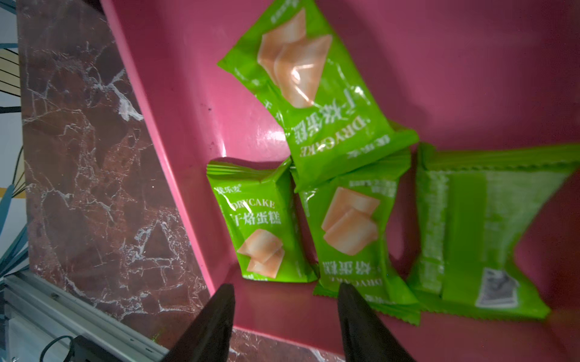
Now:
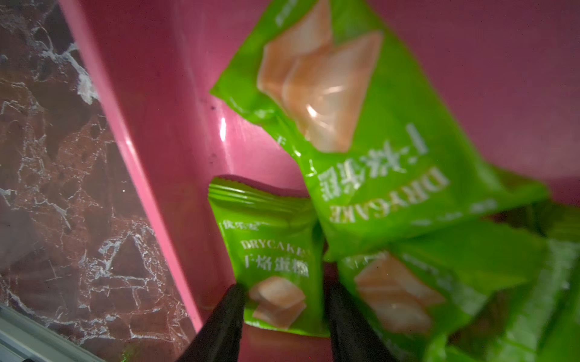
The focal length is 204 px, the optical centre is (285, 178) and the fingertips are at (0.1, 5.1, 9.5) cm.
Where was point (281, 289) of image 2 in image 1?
[263, 236]
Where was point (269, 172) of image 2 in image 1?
[251, 151]
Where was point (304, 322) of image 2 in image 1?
[286, 268]
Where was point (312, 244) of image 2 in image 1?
[279, 196]
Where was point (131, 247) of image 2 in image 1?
[159, 232]
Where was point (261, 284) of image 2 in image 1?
[250, 238]
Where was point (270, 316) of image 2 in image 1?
[260, 267]
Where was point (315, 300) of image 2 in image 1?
[290, 246]
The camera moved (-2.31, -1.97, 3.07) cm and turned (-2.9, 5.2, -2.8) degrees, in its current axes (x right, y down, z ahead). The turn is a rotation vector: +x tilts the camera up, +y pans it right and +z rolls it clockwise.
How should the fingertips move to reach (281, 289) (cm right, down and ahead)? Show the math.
In image 1: (263, 236)
Lens distortion: small
Corrected for the turn = (263, 236) rotated by (2.9, -5.2, 2.8) degrees = (242, 224)
Disparity in y = 224 - 289 = -65 px
Pixels from centre = 224 - 178 = 46 px
Depth = (focal length * move down - pixels from centre * move ahead) / disparity = (204 * (-1.97) - 46 * 3.07) / (-65) = (-401.88 - 141.22) / (-65) = -543.1 / (-65) = 8.4 cm
Right of the camera: about -0.1 cm
Down from the camera: about 4.3 cm
From the fingertips = (right, down, depth) - fingertips = (-0.1, 4.3, 8.4) - (0.1, 5.1, 9.5) = (-0.2, -0.8, -1.1) cm
Between the fingers? maybe
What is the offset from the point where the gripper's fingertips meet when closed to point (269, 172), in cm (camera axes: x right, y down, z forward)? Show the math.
In image 1: (251, 151)
Lens distortion: small
Corrected for the turn = (251, 151) rotated by (2.9, -5.2, 2.8) degrees = (233, 138)
Disparity in x = 233 - 269 = -36 px
Pixels from centre = 233 - 285 = -52 px
Depth = (focal length * move right - pixels from centre * move ahead) / disparity = (204 * (-2.31) - (-52) * 3.07) / (-36) = (-471.24 - (-159.64)) / (-36) = -311.6 / (-36) = 8.7 cm
Right of the camera = (x - centre x) * depth / focal length = (269 - 285) * 8.7 / 204 = -0.7 cm
Down from the camera = (y - centre y) * depth / focal length = (172 - 178) * 8.7 / 204 = -0.3 cm
From the fingertips = (right, down, depth) - fingertips = (-0.7, -0.3, 8.7) - (0.1, 5.1, 9.5) = (-0.8, -5.4, -0.8) cm
Between the fingers? no
